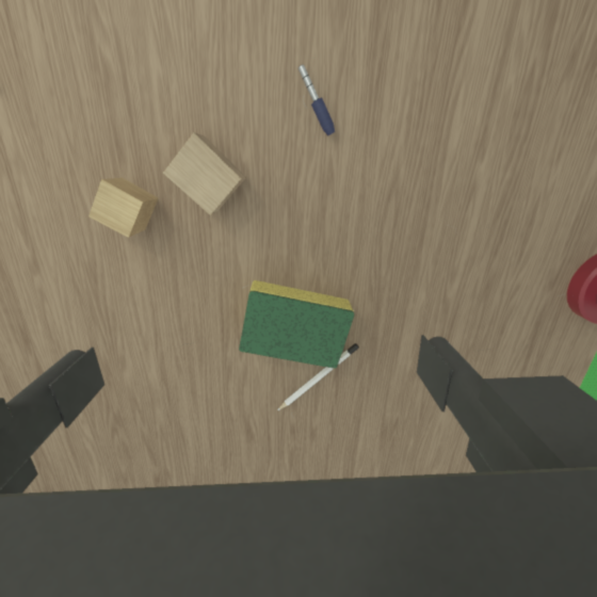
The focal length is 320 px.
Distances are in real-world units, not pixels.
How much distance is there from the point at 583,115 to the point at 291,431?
0.482 metres

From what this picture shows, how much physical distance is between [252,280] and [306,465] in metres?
0.303

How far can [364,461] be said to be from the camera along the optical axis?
476mm

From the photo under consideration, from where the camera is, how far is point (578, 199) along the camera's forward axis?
1.087 feet

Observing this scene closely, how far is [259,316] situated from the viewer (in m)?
0.335

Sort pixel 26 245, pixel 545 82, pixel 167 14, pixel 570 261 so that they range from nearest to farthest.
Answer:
pixel 167 14 → pixel 545 82 → pixel 26 245 → pixel 570 261

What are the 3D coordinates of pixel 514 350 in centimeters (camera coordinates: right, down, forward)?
(27.6, 6.6, 40.3)

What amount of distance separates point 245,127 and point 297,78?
0.063 metres

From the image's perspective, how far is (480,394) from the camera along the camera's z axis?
6.8 centimetres

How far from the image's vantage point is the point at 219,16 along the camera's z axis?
265 mm

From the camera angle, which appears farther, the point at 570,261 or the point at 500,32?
the point at 570,261

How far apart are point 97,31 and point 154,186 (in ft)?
0.413

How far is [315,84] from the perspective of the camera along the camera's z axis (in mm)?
286

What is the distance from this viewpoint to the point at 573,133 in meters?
0.306

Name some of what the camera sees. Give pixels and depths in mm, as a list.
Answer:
- sponge (295, 324): 340 mm
- block (204, 174): 280 mm
- pencil (318, 376): 404 mm
- plug (318, 103): 282 mm

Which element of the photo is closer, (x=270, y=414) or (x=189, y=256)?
(x=189, y=256)

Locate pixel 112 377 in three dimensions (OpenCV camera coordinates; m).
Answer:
(-0.239, 0.102, 0.406)

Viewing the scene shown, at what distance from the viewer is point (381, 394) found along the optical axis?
1.400 ft
